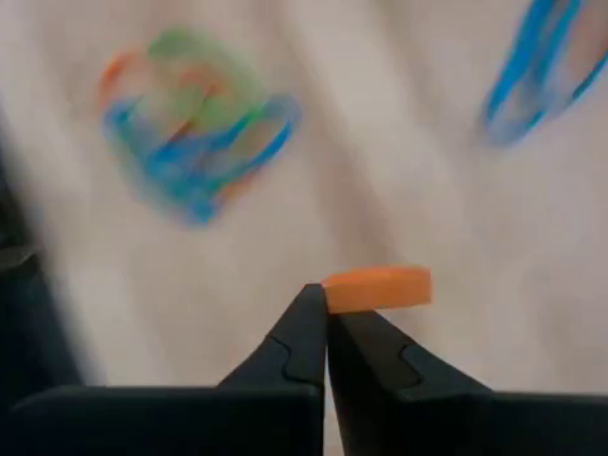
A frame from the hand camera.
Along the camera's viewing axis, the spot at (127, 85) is 0.22m out.
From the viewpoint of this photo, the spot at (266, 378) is 0.06m away.
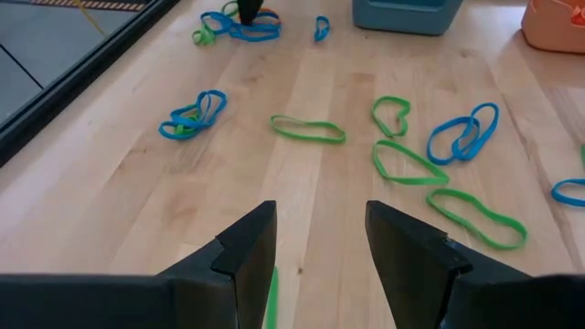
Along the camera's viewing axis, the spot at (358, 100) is 0.33m out.
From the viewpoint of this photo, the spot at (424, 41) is 0.41m away.
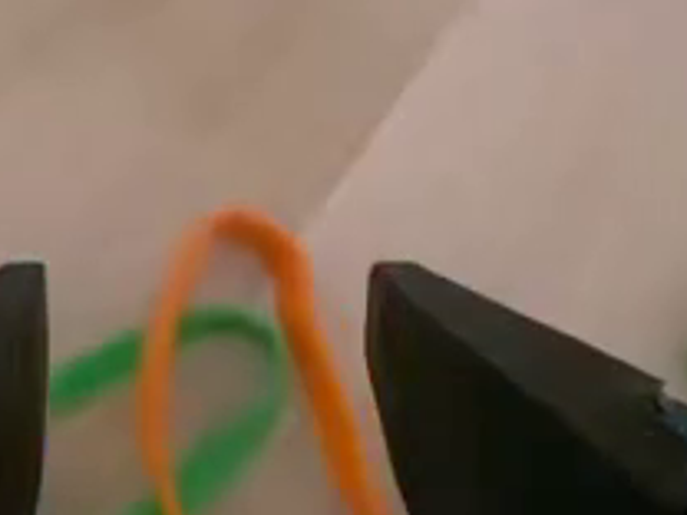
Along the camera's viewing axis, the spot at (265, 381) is 0.14m out.
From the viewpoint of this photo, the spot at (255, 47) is 0.15m away.
